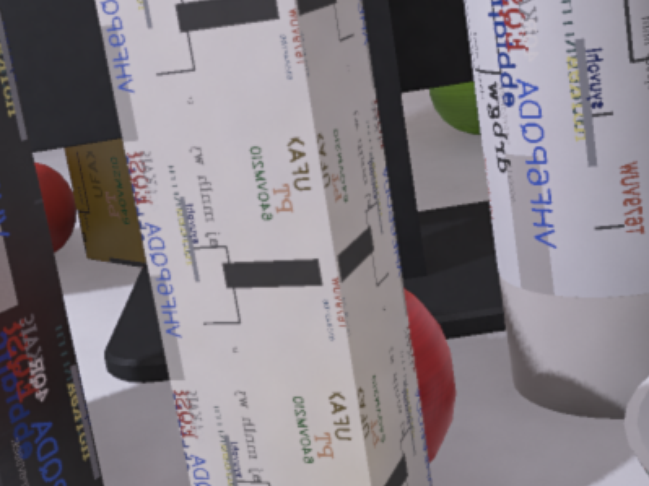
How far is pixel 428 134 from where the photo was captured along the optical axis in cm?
86.4

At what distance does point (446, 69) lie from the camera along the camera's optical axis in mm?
500

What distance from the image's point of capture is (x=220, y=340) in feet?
0.767

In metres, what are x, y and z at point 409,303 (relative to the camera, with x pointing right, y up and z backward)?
(0.023, -0.017, -0.322)

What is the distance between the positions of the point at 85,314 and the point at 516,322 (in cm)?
24.9

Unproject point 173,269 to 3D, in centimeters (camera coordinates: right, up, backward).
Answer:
(-3.1, -0.5, -23.2)

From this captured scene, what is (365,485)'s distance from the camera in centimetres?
23.2

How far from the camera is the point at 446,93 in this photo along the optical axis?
798 mm

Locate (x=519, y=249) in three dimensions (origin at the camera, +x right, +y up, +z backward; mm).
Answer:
(61, -2, -365)

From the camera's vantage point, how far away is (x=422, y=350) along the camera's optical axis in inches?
12.29

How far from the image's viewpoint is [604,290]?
0.351m

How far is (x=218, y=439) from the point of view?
0.241 meters

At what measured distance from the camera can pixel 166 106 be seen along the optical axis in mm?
222
